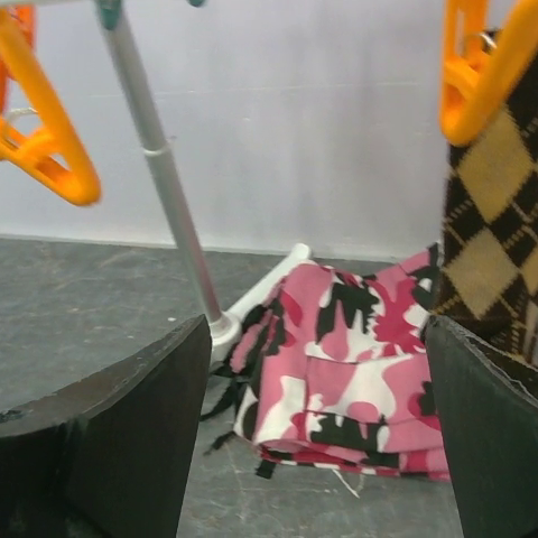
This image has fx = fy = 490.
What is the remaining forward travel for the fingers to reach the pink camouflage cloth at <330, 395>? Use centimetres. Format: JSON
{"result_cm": 12.0}
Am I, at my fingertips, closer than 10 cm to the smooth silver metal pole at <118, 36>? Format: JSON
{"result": false}
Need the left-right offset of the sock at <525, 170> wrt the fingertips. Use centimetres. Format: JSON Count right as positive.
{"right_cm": 8.6}
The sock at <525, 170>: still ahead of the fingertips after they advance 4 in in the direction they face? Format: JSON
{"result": false}
